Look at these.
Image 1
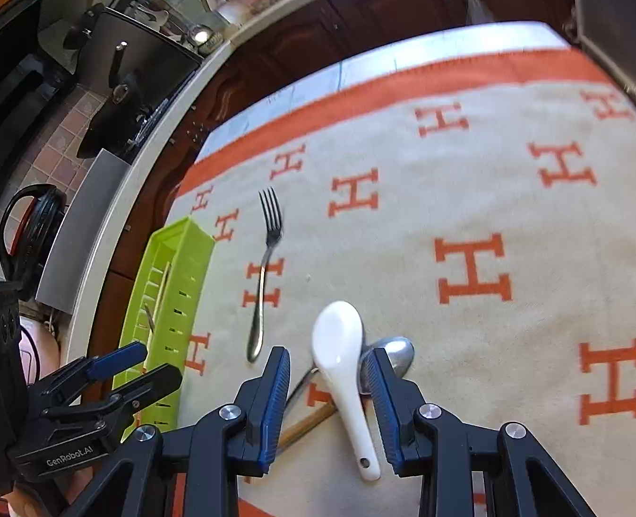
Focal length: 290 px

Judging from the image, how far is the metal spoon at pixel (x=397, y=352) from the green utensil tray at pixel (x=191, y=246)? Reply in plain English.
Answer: Straight-line distance, the metal spoon at pixel (x=397, y=352) to the green utensil tray at pixel (x=191, y=246): 9.8in.
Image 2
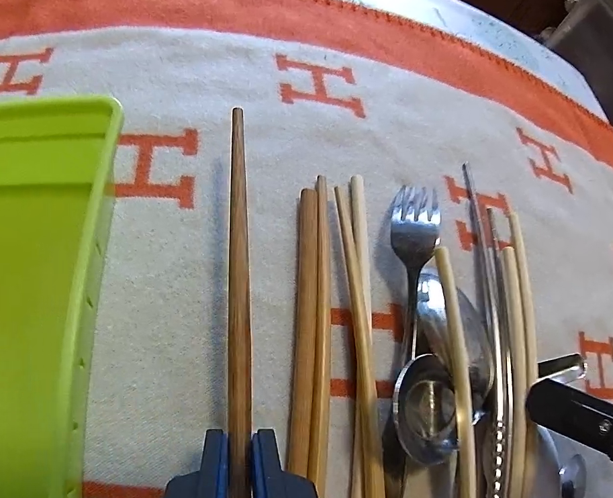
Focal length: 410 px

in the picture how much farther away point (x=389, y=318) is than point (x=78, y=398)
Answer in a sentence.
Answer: The depth offset of point (x=389, y=318) relative to point (x=78, y=398) is 2.5in.
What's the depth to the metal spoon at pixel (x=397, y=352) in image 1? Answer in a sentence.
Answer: The z-distance from the camera to the metal spoon at pixel (x=397, y=352) in image 1 is 6.3in.
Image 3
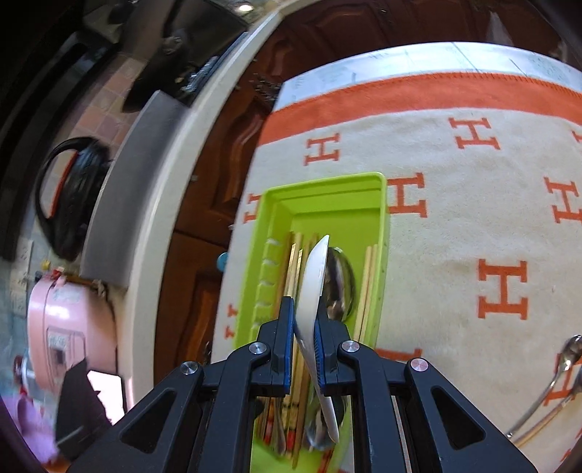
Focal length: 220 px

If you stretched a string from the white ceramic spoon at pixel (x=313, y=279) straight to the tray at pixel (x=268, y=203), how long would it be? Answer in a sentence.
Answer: The white ceramic spoon at pixel (x=313, y=279) and the tray at pixel (x=268, y=203) are 5.0in apart.
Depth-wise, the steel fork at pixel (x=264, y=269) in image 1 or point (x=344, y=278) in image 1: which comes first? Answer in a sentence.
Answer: Between the steel fork at pixel (x=264, y=269) in image 1 and point (x=344, y=278) in image 1, the one that comes first in depth is point (x=344, y=278) in image 1.
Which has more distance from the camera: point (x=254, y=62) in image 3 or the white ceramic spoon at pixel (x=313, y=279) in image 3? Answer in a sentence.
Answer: Between the white ceramic spoon at pixel (x=313, y=279) in image 3 and point (x=254, y=62) in image 3, the object deeper in the scene is point (x=254, y=62) in image 3.
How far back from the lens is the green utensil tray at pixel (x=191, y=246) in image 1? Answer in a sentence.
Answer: The distance from the camera to the green utensil tray at pixel (x=191, y=246) in image 1 is 12.0in.
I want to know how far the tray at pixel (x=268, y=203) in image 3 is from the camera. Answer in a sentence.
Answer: The estimated depth of the tray at pixel (x=268, y=203) in image 3 from the camera is 8.3in.
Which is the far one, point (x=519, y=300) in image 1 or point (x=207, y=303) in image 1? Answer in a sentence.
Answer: Out of point (x=519, y=300) in image 1 and point (x=207, y=303) in image 1, the one further from the camera is point (x=207, y=303) in image 1.
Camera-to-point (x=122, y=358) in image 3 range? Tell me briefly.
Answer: Point (x=122, y=358) in image 3 lies at roughly 10.1in from the camera.
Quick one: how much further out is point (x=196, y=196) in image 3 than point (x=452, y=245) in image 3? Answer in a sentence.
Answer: The extra depth of point (x=196, y=196) in image 3 over point (x=452, y=245) in image 3 is 7.6in.
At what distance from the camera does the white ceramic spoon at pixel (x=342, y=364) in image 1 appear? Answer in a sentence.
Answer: The depth of the white ceramic spoon at pixel (x=342, y=364) in image 1 is 6.4in.
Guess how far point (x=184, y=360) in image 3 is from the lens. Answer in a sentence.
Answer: Relative to the camera, point (x=184, y=360) in image 3 sits at a depth of 12.6in.
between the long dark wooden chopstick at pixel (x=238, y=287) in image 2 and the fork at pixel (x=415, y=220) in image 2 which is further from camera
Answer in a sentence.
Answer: Between the long dark wooden chopstick at pixel (x=238, y=287) in image 2 and the fork at pixel (x=415, y=220) in image 2, the object deeper in the scene is the fork.
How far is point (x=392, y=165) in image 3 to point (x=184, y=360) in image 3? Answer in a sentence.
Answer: distance from point (x=392, y=165) in image 3 to point (x=184, y=360) in image 3 is roughly 16.7in
